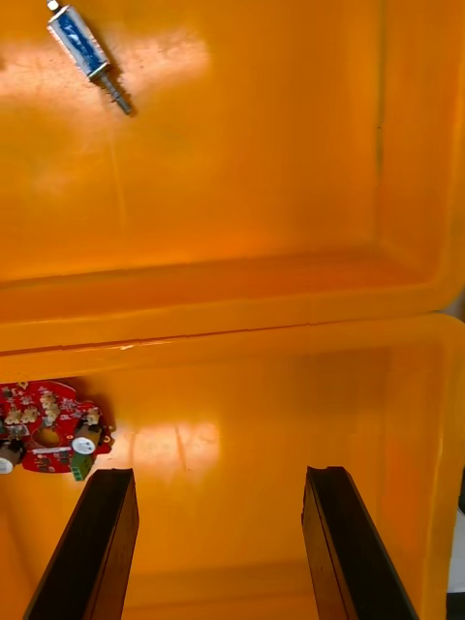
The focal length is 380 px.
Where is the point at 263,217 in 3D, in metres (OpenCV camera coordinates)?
(0.024, -0.050, 0.228)

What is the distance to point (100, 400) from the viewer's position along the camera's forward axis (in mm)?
267

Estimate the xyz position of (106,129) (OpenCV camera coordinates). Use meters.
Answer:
(-0.066, -0.096, 0.212)

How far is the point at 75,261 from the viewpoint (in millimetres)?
237

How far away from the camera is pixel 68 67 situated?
0.202 metres

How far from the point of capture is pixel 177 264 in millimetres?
237

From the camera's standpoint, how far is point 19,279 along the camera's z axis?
0.241 m

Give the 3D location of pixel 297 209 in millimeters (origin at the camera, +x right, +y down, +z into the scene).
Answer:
(45, -54, 227)

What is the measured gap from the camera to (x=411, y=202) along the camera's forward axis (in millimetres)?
190

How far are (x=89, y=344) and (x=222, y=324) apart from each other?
6.6 cm

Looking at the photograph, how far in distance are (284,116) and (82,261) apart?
146 millimetres

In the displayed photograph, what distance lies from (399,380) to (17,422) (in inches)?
10.16

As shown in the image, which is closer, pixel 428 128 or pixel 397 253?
pixel 428 128

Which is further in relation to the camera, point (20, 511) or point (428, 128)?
point (20, 511)

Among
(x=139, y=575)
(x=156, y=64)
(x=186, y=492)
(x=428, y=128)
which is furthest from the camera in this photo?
(x=139, y=575)

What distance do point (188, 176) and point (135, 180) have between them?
3.1 centimetres

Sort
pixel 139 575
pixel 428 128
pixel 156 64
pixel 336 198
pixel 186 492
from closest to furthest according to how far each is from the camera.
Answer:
pixel 428 128, pixel 156 64, pixel 336 198, pixel 186 492, pixel 139 575

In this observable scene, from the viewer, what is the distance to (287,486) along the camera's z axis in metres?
0.295

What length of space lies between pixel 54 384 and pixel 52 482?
3.95 inches

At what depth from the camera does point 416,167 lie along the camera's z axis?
0.183 metres

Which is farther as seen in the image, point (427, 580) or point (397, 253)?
point (427, 580)

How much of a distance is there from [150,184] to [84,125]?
47 mm

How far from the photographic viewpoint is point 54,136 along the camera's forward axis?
0.698 feet
